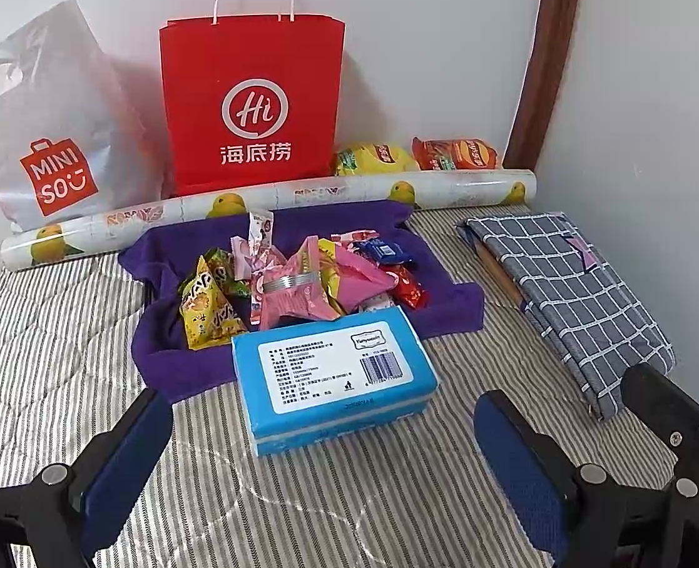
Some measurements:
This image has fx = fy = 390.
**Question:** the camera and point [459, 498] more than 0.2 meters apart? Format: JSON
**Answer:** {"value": true}

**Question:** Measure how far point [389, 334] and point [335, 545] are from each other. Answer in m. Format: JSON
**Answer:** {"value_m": 0.181}

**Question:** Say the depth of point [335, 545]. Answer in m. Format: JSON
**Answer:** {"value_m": 0.245}

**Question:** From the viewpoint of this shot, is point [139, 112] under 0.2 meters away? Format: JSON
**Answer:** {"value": false}

